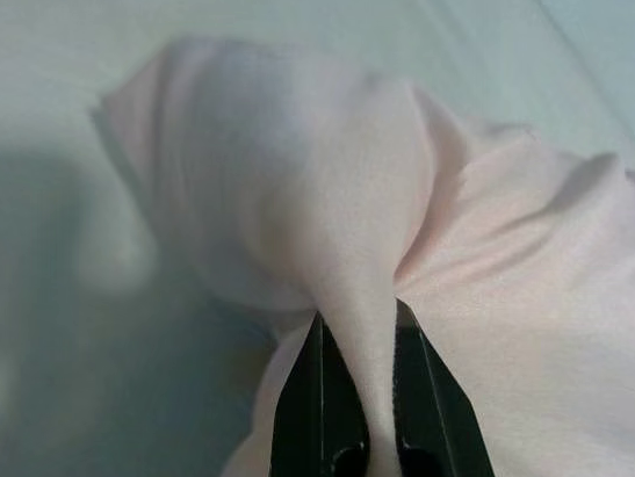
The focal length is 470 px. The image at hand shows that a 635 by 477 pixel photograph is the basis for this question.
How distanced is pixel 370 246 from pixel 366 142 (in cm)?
2.5

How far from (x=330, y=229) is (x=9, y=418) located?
0.172 metres

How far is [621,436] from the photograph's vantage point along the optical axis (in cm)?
11.0

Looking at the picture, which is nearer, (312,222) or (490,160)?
(312,222)

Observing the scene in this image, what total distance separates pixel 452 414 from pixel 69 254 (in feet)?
0.625

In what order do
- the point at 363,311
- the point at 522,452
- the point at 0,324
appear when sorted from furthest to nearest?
the point at 0,324 > the point at 522,452 > the point at 363,311

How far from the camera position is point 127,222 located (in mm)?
215

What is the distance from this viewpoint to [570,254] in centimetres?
13.2

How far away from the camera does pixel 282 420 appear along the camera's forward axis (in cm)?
6.8

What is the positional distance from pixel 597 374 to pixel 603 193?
0.061 metres

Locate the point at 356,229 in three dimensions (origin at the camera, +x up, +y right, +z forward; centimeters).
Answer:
(0.1, 0.6, 7.7)

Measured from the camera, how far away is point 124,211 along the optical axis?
0.706ft

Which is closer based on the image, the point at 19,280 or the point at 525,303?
the point at 525,303

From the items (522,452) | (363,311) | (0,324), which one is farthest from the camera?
(0,324)

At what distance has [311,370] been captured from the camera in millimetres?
72

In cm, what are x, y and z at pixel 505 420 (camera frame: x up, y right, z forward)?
(-4.1, 4.3, 10.6)

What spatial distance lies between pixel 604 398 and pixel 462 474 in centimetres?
7.6

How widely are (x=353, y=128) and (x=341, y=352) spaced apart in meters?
0.043

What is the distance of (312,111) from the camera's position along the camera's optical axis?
9.1cm

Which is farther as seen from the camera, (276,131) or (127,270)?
(127,270)

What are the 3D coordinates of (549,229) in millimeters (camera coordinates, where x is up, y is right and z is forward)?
(3, 65, 132)

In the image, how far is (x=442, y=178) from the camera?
125 mm

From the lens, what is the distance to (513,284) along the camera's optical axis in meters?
0.122
